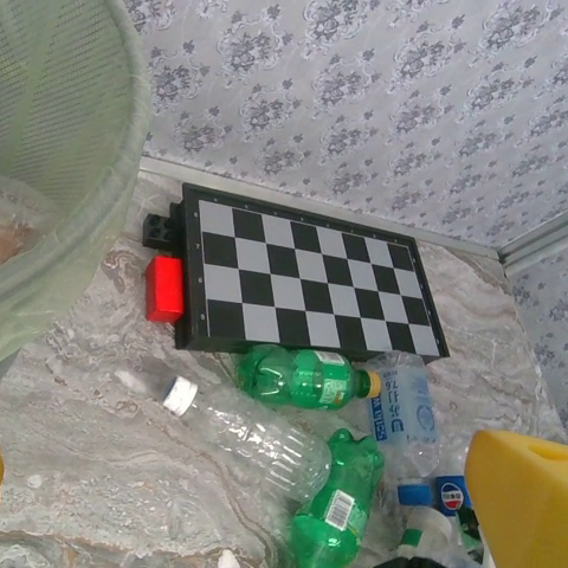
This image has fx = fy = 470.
**From the camera's view, to sweep the green bottle at pixel (304, 379) away from the gripper, do you sweep to the left?**
no

**If the bin at pixel (33, 83) had to be moved to sit on the centre marker, should it go right or left?**
right

